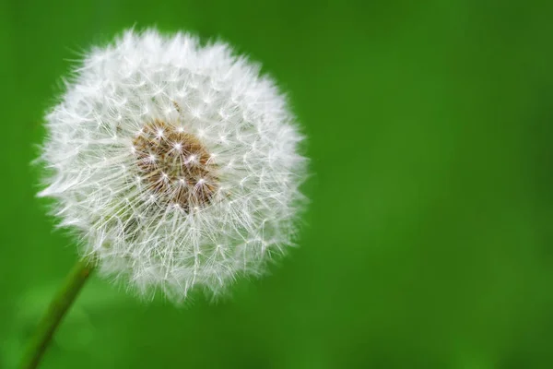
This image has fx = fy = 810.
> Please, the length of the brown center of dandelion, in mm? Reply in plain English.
Looks like 16 millimeters.
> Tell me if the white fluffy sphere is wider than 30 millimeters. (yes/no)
Yes
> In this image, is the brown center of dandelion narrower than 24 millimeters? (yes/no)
Yes
